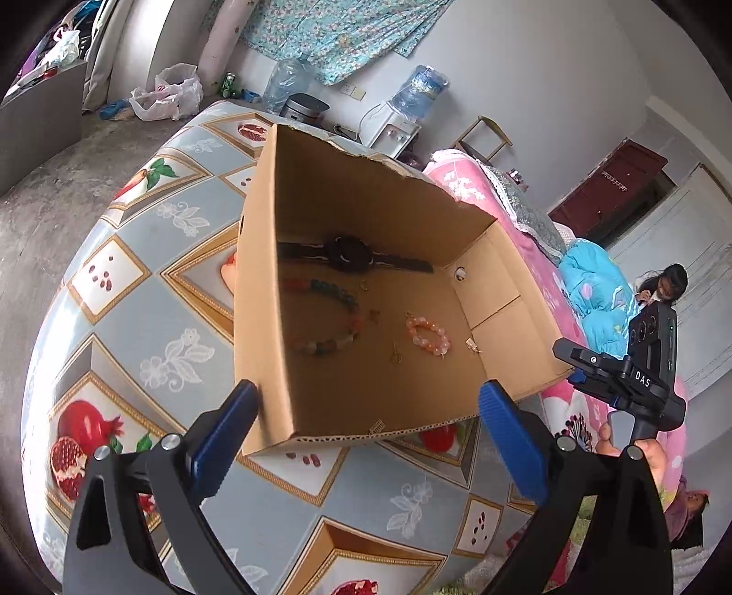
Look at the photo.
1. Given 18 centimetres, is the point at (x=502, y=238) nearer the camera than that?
No.
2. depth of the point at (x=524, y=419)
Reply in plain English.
From the viewpoint of this photo, the point at (x=524, y=419) is 7.7 centimetres away.
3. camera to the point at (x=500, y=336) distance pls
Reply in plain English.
The point at (x=500, y=336) lies at roughly 31.7 centimetres from the camera.
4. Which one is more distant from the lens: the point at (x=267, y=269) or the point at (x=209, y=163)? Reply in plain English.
Given the point at (x=267, y=269) and the point at (x=209, y=163), the farther one from the lens is the point at (x=209, y=163).
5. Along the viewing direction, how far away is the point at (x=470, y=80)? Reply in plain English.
The point at (x=470, y=80) is at a depth of 144.3 centimetres.
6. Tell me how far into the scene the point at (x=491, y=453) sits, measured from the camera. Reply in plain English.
Measured from the camera, the point at (x=491, y=453) is 27.0 centimetres away.
